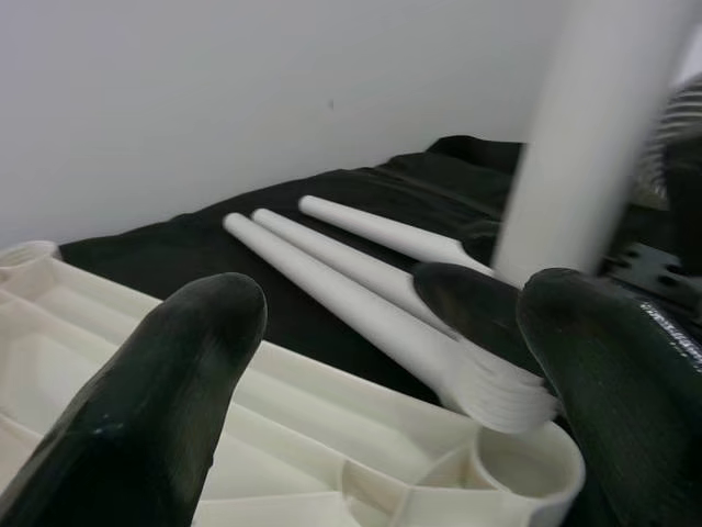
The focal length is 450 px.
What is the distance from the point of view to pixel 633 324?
0.234 ft

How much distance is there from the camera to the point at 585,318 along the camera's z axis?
8.0cm

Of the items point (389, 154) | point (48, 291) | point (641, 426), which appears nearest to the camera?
point (641, 426)

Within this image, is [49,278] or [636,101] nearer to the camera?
[636,101]

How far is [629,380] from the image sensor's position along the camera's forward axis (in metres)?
0.070

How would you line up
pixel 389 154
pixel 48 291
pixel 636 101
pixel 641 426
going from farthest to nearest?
pixel 389 154
pixel 48 291
pixel 636 101
pixel 641 426

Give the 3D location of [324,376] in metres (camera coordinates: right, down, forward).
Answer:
(-0.023, 0.080, 0.311)

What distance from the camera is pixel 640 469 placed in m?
0.067

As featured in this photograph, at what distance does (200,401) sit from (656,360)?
69 millimetres

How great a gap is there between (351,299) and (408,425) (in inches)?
4.88

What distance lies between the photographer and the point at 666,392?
6.3 centimetres

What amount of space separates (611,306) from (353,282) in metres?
0.324

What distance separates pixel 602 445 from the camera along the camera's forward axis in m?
0.074

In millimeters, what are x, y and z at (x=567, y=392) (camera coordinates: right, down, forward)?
(40, 25, 85)

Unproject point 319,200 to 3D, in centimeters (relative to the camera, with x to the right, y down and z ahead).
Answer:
(-4.8, -7.7, 56.7)

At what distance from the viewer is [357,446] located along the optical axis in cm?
26.6

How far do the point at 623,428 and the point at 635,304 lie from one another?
0.020 m

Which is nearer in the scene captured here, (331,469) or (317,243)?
(331,469)

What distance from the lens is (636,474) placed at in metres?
0.067

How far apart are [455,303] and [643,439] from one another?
9.3 cm

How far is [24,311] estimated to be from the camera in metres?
0.416

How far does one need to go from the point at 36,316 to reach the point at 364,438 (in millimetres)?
342
